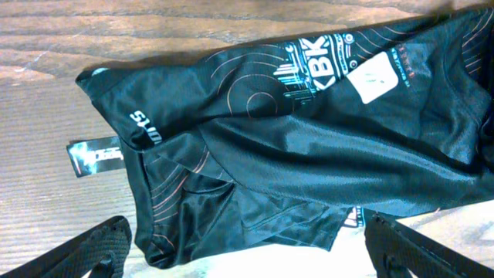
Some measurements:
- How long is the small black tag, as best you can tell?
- It's 0.045 m long.
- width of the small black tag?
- Around 0.031 m, I'd say.
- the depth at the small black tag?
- That's 0.219 m.
